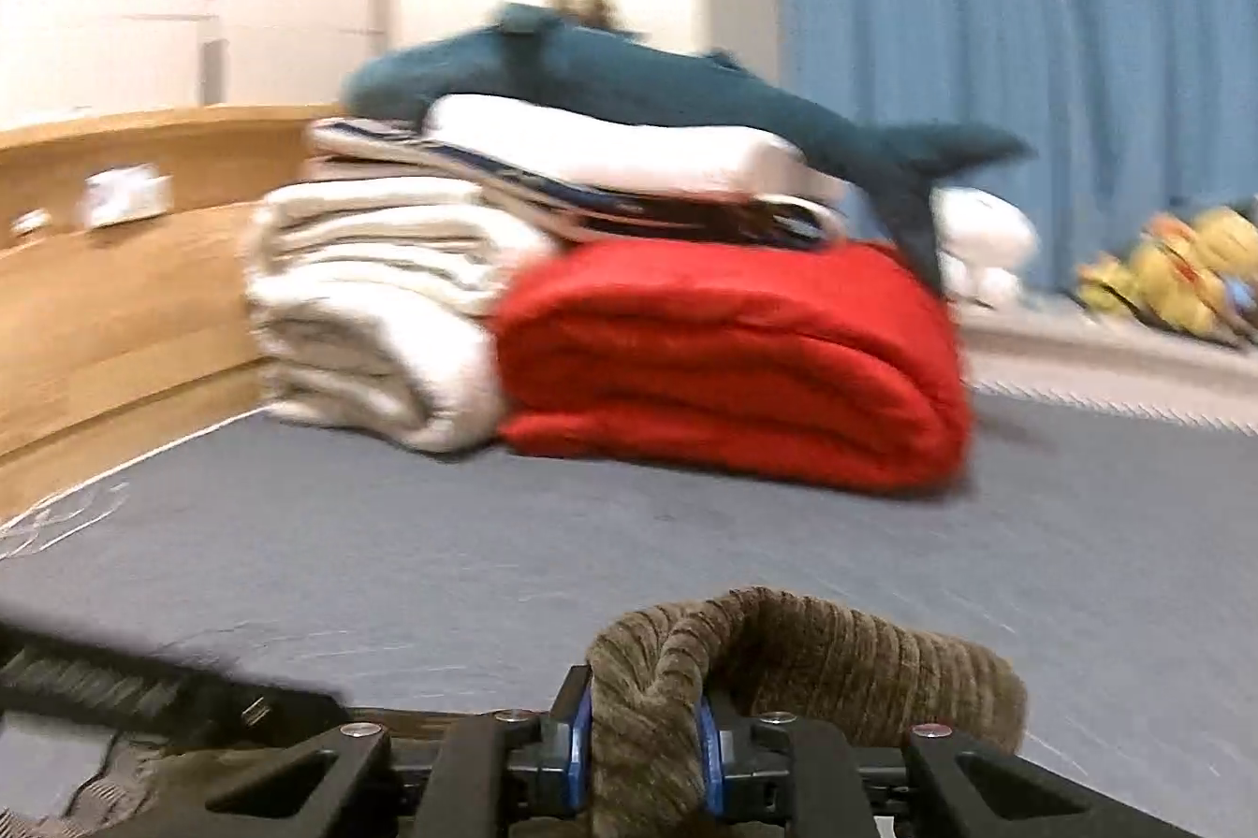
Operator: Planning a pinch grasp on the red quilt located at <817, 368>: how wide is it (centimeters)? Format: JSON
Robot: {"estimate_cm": 26.9}
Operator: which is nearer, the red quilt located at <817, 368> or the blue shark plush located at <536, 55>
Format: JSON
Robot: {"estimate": "red quilt"}
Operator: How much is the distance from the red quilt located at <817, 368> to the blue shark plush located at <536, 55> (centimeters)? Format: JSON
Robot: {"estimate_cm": 72.0}
